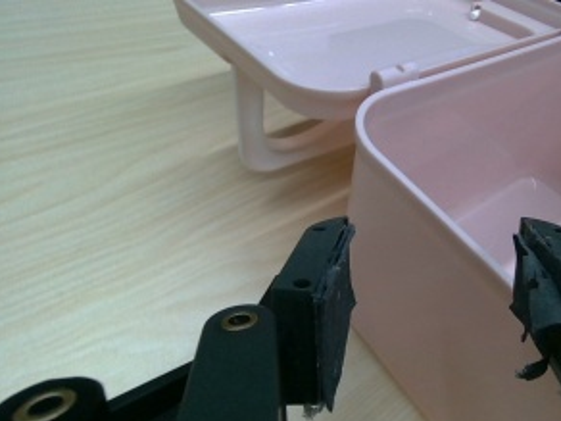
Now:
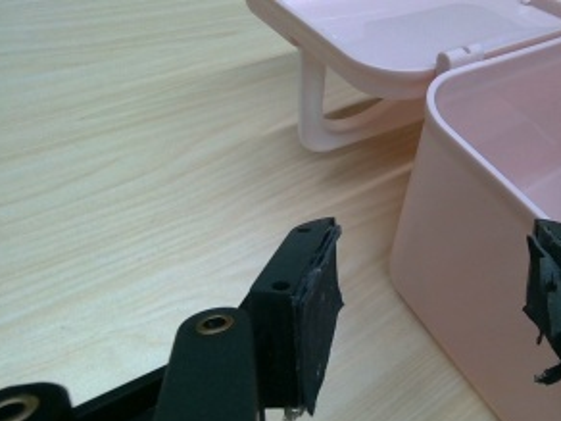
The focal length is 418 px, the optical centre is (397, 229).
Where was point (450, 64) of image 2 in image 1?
[383, 83]
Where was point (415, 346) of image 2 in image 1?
[365, 376]
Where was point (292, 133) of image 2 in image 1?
[235, 153]
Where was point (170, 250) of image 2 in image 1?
[96, 282]
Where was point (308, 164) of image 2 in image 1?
[253, 184]
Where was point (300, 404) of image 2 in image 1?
on the gripper
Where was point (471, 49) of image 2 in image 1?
[406, 67]
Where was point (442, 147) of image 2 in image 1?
[374, 171]
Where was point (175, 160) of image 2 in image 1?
[107, 183]
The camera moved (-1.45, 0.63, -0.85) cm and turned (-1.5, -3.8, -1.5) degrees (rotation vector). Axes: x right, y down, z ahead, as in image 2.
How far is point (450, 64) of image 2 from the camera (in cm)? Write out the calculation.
Match in image 1: (383, 83)
Lens distortion: small
With the camera's turn undone = (383, 83) rotated by (1.5, 3.8, 1.5) degrees = (415, 71)
Shift in x = 415 − 450 = -35 px
Pixels from centre = 415 − 397 = 18 px
Depth = (focal length × move right − pixels from centre × move ahead) / shift = (418 × (-1.45) − 18 × (-0.85)) / (-35) = (-606.1 − (-15.3)) / (-35) = -590.8 / (-35) = 16.9 cm
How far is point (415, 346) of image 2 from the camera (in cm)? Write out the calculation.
Match in image 1: (365, 376)
Lens distortion: small
With the camera's turn undone = (365, 376) rotated by (1.5, 3.8, 1.5) degrees = (389, 363)
Shift in x = 389 − 415 = -26 px
Pixels from centre = 389 − 397 = -8 px
Depth = (focal length × move right − pixels from centre × move ahead) / shift = (418 × (-1.45) − (-8) × (-0.85)) / (-26) = (-606.1 − 6.8) / (-26) = -612.9 / (-26) = 23.6 cm
